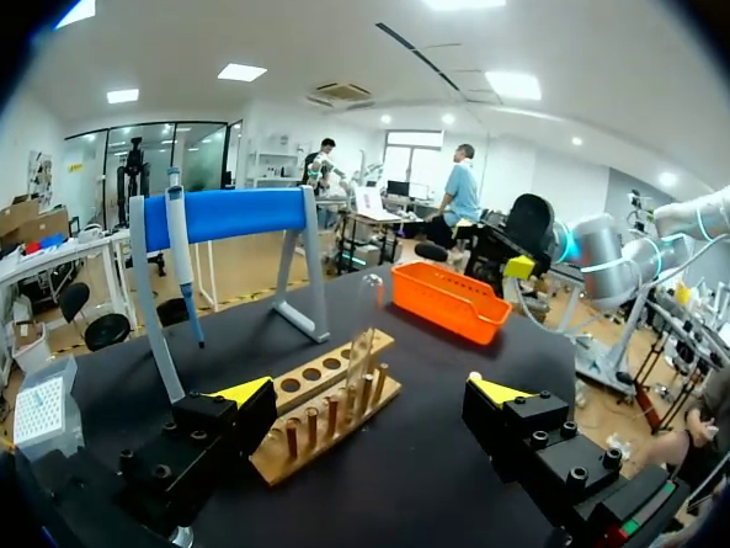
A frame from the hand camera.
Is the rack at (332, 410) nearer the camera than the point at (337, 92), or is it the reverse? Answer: The rack at (332, 410), it seems.
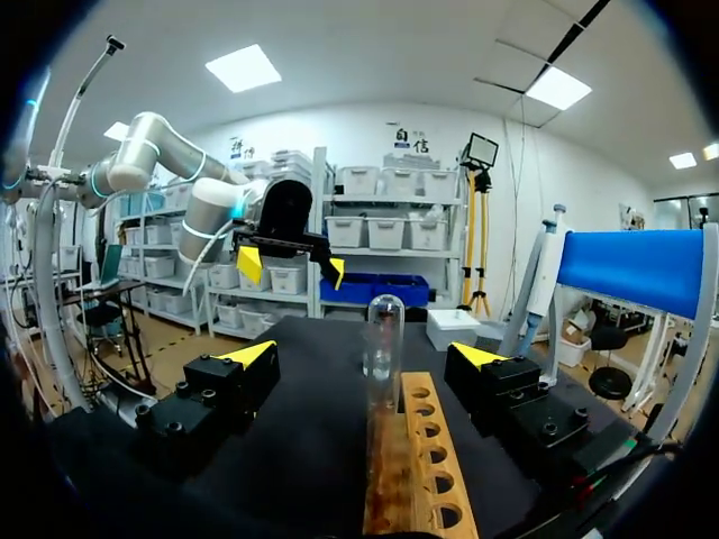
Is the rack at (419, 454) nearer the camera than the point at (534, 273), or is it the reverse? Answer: The rack at (419, 454), it seems.
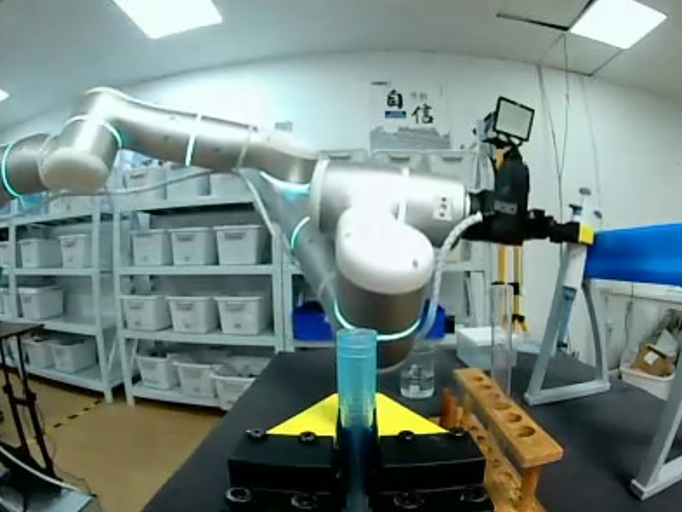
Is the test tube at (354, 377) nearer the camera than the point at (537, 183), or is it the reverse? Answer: The test tube at (354, 377), it seems.
